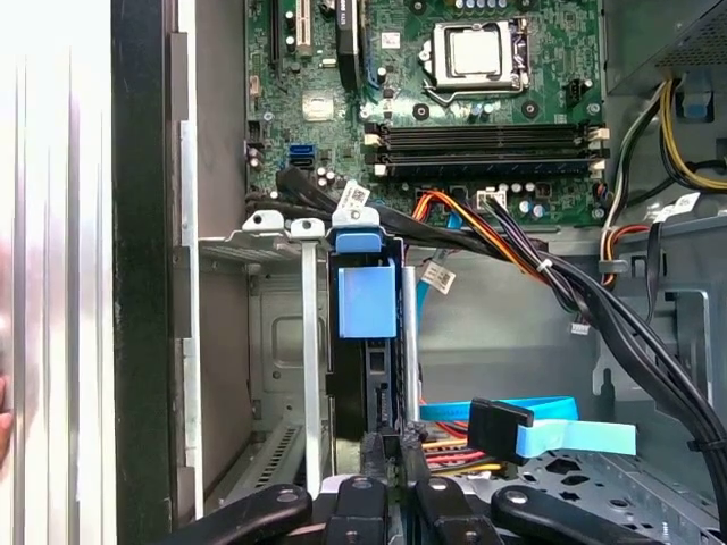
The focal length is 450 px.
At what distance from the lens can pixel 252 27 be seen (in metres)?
0.311

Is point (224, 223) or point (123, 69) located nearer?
point (123, 69)

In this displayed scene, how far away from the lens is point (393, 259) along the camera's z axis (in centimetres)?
17.7

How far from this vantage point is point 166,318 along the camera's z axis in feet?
0.490

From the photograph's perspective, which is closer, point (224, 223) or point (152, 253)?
point (152, 253)

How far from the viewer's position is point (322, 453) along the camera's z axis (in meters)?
0.169

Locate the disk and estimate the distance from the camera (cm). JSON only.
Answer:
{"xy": [366, 342], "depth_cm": 17.0}

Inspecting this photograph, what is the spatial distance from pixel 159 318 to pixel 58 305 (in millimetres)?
236

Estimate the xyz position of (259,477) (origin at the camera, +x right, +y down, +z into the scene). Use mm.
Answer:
(-51, 98, 220)

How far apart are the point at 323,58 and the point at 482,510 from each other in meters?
0.296

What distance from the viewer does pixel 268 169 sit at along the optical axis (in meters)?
0.306

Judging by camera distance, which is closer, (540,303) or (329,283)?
(329,283)

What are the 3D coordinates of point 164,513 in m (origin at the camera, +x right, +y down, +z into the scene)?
(-0.066, 0.078, 0.147)

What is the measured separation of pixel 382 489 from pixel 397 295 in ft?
0.250

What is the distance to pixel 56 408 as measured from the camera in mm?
325

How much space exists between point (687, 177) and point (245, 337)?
0.301 metres

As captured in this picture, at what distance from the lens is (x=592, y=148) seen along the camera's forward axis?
0.297m

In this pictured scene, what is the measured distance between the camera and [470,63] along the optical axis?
30.3 centimetres

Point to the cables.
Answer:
(544,273)
